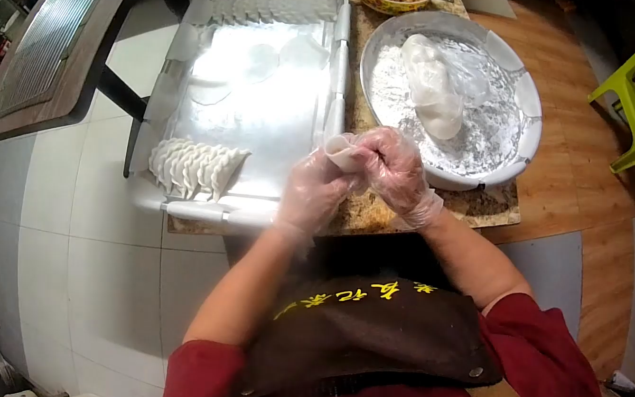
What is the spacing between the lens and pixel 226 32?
1.939ft

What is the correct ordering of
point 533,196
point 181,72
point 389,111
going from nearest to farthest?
point 389,111
point 181,72
point 533,196

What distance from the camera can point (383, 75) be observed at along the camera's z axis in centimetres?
51.0

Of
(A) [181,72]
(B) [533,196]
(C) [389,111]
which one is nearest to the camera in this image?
(C) [389,111]

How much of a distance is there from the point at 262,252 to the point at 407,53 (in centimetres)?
46.1

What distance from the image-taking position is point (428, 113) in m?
0.480

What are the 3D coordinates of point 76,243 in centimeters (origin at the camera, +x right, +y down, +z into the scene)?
(-110.2, 23.2, 99.2)

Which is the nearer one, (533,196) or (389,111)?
(389,111)

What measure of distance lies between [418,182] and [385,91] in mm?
240

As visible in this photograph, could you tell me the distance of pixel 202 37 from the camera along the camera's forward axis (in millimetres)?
565

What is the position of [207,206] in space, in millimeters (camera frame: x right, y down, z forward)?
(-186, 16, 473)

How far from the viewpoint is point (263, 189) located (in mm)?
547

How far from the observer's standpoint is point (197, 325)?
33.0 centimetres

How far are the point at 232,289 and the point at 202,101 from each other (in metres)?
0.410

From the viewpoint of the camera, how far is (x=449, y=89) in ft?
1.535

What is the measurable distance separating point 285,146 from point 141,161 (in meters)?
0.296

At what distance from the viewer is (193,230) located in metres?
0.508

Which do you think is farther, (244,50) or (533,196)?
(533,196)

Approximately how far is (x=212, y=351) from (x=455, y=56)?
67.9cm

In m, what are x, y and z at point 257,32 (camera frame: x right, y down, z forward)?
(-0.136, -0.382, 0.586)

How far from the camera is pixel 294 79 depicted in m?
0.549

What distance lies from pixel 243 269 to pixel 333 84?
1.240ft
